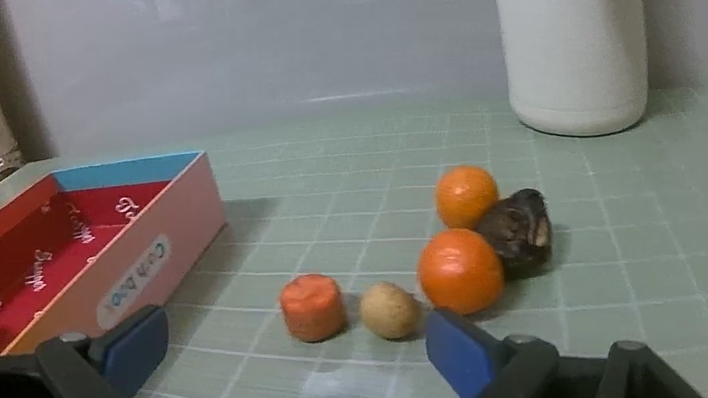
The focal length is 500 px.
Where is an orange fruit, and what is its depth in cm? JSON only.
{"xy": [461, 273], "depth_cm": 20.4}
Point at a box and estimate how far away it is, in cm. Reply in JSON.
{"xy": [22, 288], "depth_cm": 34.2}
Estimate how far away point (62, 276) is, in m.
0.35
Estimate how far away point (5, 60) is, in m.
0.72
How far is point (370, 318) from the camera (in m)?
0.22
